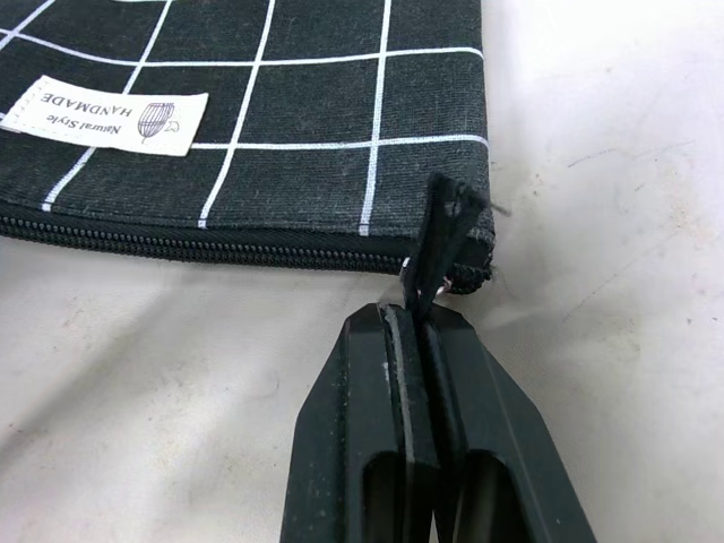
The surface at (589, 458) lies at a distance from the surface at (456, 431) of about 56mm.
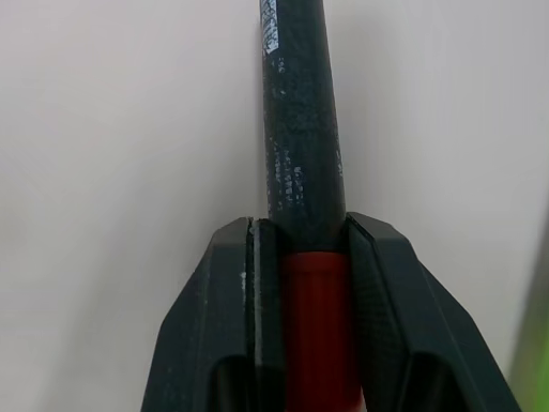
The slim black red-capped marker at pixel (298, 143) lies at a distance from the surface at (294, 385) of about 47mm.
